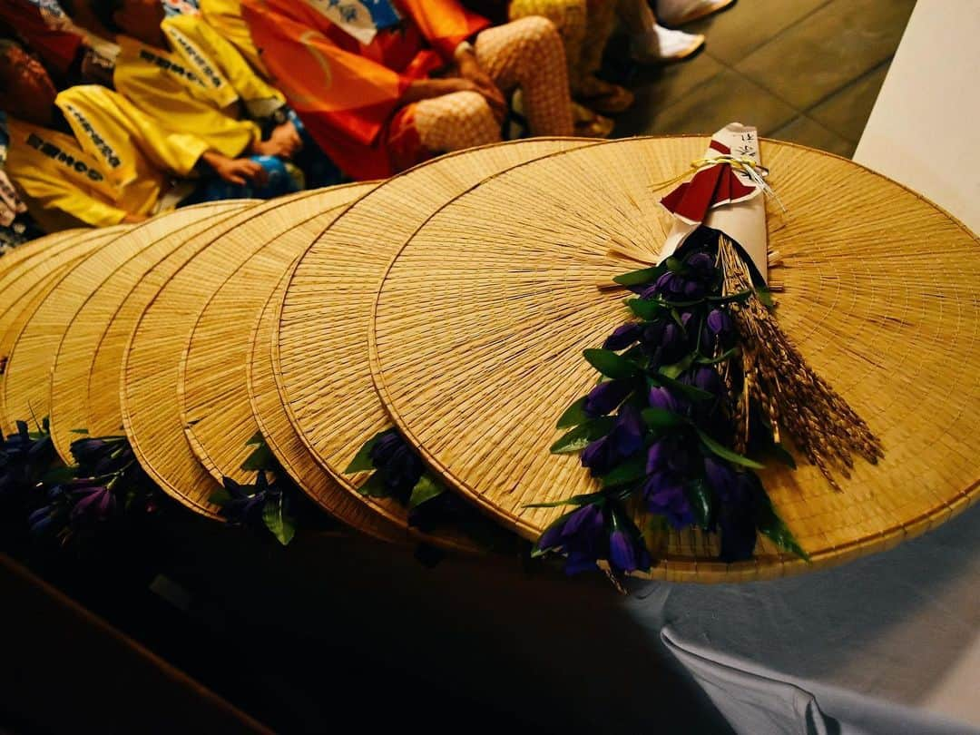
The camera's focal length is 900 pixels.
In this picture, how far from the camera is the dried rice stalk located at [788, 385]?
Options: 65.8 cm | 132.6 cm
=> 65.8 cm
The yellow happi coat located at [197, 86] or the conical straw hat located at [349, 300], which one's closer?
Options: the yellow happi coat | the conical straw hat
=> the conical straw hat
Which is at less depth: the yellow checkered pants located at [510, 72] or the white paper tag?
Options: the white paper tag | the yellow checkered pants
=> the white paper tag
I'd like to know the width of the white paper tag.
Options: 16.2 cm | 7.4 cm
=> 7.4 cm
what's the real distance the white paper tag located at [736, 210] to the yellow checkered pants located at [510, 72]
Options: 93.2 cm | 53.6 cm
=> 93.2 cm
The yellow happi coat located at [197, 86] from the conical straw hat located at [349, 300], distance?
Options: 207.0 cm | 144.9 cm | 295.6 cm | 101.5 cm
=> 101.5 cm
